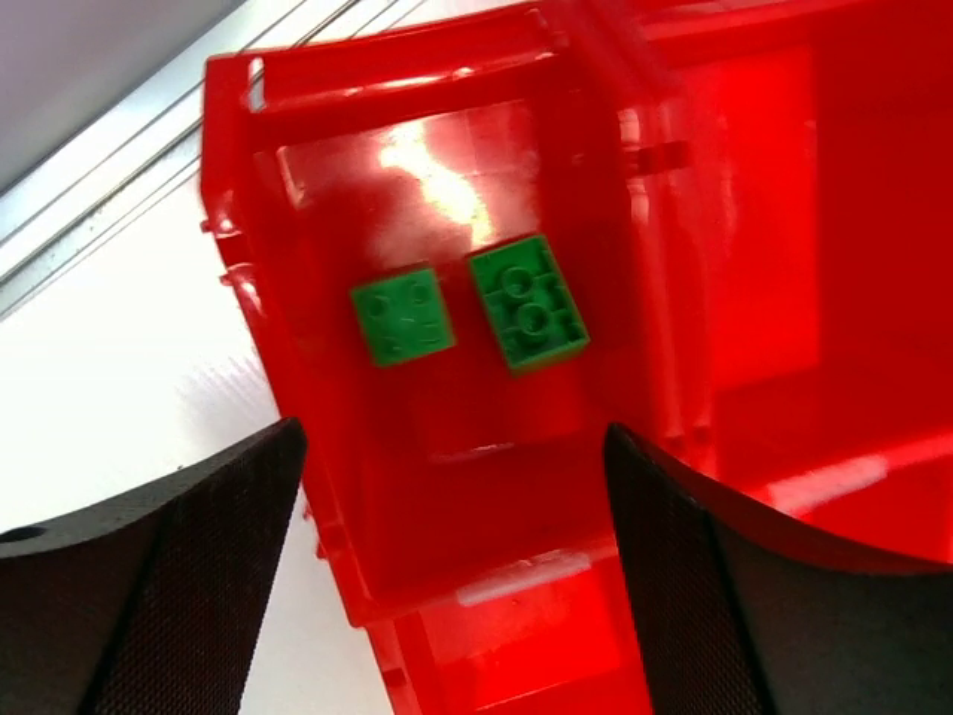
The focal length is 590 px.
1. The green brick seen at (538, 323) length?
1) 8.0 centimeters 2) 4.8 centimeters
2) 4.8 centimeters
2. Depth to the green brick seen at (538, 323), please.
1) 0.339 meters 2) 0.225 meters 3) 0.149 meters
2) 0.225 meters
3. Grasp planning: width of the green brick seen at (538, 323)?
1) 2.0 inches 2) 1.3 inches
2) 1.3 inches
